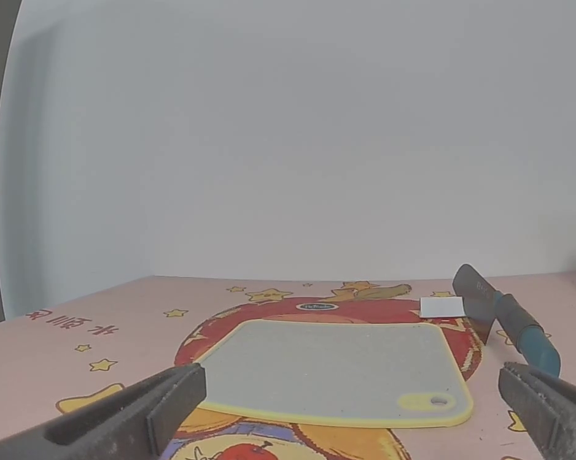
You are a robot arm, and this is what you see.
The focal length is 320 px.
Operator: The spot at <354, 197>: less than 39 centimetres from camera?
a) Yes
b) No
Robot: b
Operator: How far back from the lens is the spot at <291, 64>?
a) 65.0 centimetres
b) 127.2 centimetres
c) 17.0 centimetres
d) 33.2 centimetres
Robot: a
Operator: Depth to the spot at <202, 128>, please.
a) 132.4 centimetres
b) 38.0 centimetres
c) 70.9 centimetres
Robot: c
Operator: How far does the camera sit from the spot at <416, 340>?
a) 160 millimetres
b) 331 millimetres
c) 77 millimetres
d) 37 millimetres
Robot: b
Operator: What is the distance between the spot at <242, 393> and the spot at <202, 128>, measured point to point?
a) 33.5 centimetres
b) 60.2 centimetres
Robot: b
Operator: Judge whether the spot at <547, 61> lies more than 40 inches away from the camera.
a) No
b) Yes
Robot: a
